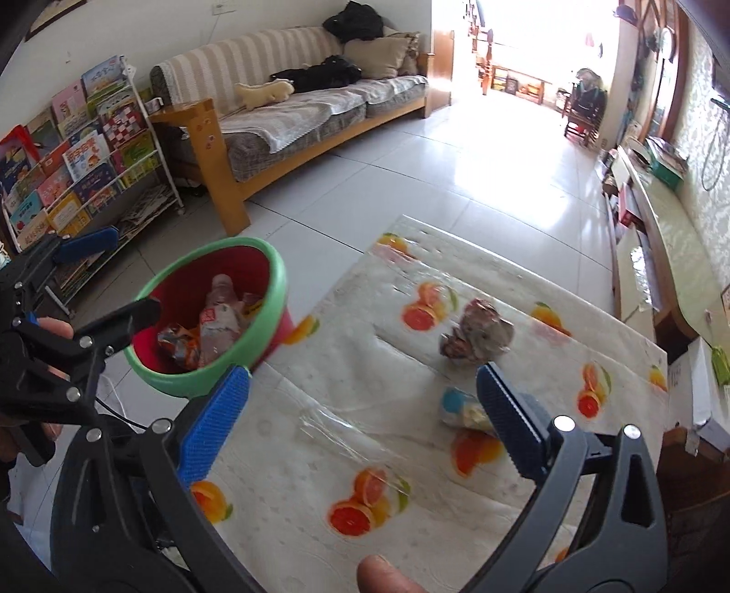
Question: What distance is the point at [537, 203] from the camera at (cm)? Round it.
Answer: Roughly 123 centimetres

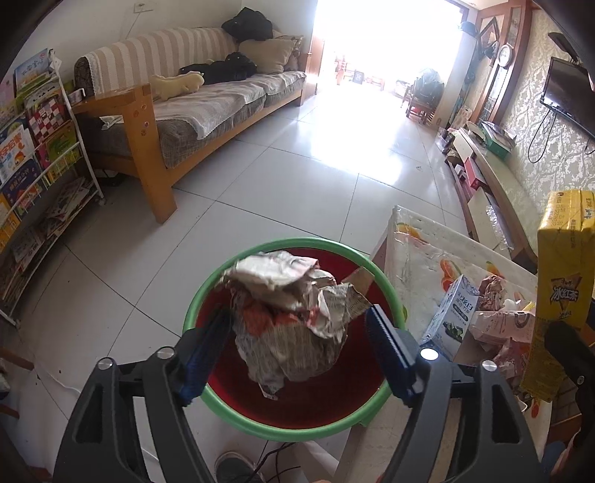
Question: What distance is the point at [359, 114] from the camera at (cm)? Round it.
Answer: Roughly 212 centimetres

